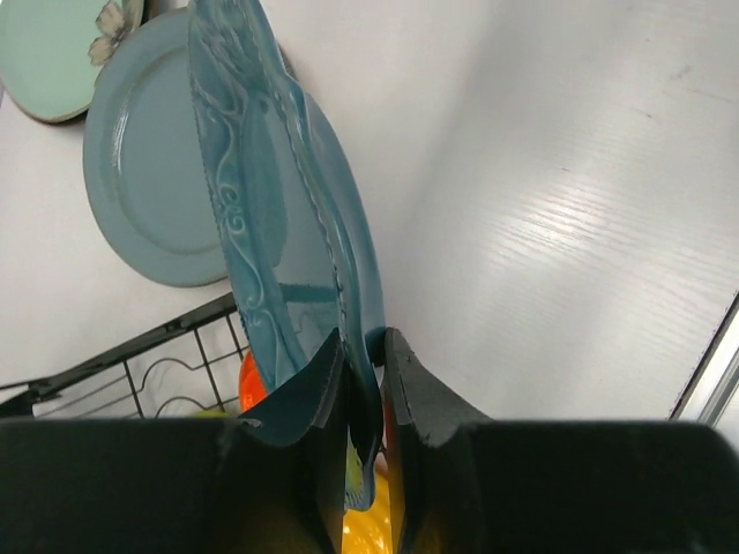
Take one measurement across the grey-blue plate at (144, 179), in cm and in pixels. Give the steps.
Actual span: about 20.7 cm
Edge pixels: (127, 39), (164, 283)
Apparent span = sqrt((164 - 127)^2 + (283 - 39)^2) = 247 px
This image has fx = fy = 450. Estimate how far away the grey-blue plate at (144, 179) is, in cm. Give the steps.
Distance from the camera = focal length * actual span / apparent span = 450 * 20.7 / 247 = 37.7 cm
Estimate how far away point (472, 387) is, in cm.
32.8
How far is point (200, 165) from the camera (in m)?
0.37
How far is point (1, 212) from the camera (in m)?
0.50
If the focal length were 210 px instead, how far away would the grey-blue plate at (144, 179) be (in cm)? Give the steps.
Distance from the camera = focal length * actual span / apparent span = 210 * 20.7 / 247 = 17.6 cm
